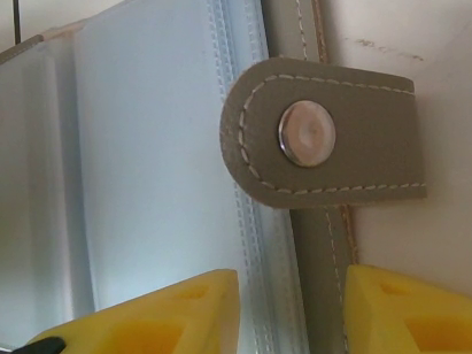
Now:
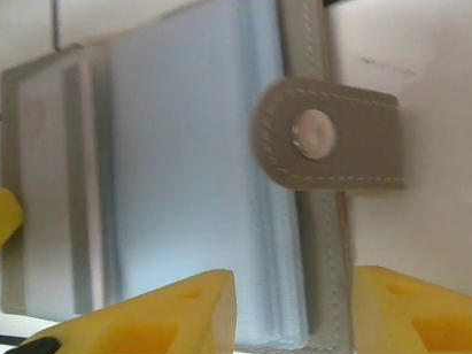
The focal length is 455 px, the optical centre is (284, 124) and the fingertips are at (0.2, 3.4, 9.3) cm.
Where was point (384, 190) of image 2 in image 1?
[400, 200]
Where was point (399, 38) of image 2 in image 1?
[409, 12]
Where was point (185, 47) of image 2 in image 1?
[152, 30]
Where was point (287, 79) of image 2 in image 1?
[270, 62]
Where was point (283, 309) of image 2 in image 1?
[281, 346]
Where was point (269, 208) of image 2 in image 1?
[258, 227]
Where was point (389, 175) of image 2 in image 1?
[407, 181]
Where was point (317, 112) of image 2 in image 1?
[310, 103]
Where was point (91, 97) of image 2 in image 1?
[54, 96]
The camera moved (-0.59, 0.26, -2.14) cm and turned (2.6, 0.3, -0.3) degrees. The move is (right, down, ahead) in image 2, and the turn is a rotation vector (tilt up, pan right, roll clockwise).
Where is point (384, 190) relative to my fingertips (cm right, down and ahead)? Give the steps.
Same point in image 1: (400, 200)
Lens distortion: small
Corrected for the turn = (400, 200) rotated by (-2.6, -0.3, 0.3) degrees = (398, 222)
Parallax in y = 222 - 190 = 32 px
Pixels from centre = 222 - 124 = 98 px
Depth = (focal length · move down - pixels from centre · move ahead) / parallax = (455 · 0.26 - 98 · (-2.14)) / 32 = (118.3 - (-209.72)) / 32 = 328.02 / 32 = 10.3 cm
Right of the camera = (x - centre x) · depth / focal length = (384 - 284) · 10.3 / 455 = 2.3 cm
Down from the camera = (y - centre y) · depth / focal length = (190 - 124) · 10.3 / 455 = 1.5 cm
From the fingertips = (right, down, depth) - fingertips = (2.3, 1.5, 10.3) - (0.2, 3.4, 9.3) = (2.1, -1.9, 1.0) cm
Between the fingers? no
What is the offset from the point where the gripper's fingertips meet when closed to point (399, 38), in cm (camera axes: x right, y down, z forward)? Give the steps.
Same point in image 1: (409, 12)
Lens distortion: small
Corrected for the turn = (409, 12) rotated by (-2.6, -0.3, 0.3) degrees = (406, 34)
Parallax in x = 406 - 399 = 7 px, too small to triangulate
Estimated depth ≈ 11.3 cm
Right of the camera = (x - centre x) · depth / focal length = (399 - 284) · 11.3 / 455 = 2.9 cm
Down from the camera = (y - centre y) · depth / focal length = (38 - 124) · 11.3 / 455 = -2.1 cm
From the fingertips = (right, down, depth) - fingertips = (2.9, -2.1, 11.3) - (0.2, 3.4, 9.3) = (2.7, -5.5, 2.0) cm
Between the fingers? no
